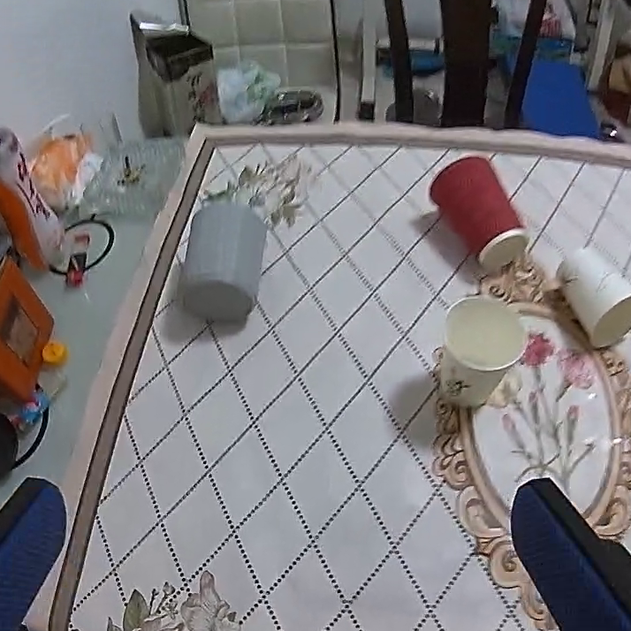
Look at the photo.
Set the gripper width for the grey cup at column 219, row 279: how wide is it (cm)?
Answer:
7.6
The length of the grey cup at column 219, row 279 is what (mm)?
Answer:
125
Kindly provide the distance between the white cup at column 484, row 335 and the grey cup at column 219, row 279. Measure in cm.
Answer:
24.7
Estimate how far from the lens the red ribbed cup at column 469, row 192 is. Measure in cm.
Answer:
55.2
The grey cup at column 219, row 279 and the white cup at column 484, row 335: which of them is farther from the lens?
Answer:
grey cup
